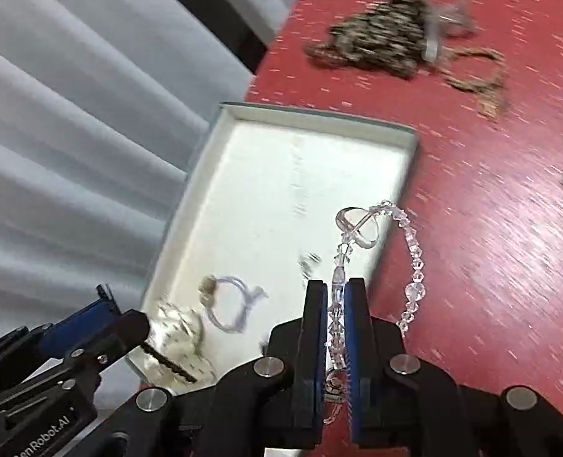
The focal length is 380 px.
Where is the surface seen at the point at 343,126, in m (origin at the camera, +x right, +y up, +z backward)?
(0.053, 0.088, -0.315)

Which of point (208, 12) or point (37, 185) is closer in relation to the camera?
point (37, 185)

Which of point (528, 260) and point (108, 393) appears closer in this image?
point (528, 260)

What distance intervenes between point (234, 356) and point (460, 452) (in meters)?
0.300

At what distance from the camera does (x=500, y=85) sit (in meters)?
0.269

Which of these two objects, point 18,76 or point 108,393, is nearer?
point 18,76

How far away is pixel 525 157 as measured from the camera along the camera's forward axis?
0.248m

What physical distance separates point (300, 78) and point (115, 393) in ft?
1.857

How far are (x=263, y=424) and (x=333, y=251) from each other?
0.806 feet

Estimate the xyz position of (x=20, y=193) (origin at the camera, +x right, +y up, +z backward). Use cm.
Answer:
(-31.5, 3.3, -37.6)

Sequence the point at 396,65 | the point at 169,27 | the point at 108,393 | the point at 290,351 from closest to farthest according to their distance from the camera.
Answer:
the point at 290,351, the point at 396,65, the point at 169,27, the point at 108,393

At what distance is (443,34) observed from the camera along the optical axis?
300mm

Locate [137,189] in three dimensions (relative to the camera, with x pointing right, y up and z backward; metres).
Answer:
(-0.214, 0.053, -0.531)

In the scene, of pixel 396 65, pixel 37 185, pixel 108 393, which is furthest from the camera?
pixel 108 393

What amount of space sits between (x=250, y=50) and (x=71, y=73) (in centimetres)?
41.3

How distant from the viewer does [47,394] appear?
130mm

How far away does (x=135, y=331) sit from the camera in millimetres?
198

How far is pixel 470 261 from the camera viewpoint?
0.834ft

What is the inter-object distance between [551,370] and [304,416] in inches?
9.28

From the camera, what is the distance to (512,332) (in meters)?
0.226

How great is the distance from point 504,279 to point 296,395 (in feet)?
0.745

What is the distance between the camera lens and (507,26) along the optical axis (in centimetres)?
27.7

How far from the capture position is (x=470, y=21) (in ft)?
0.935
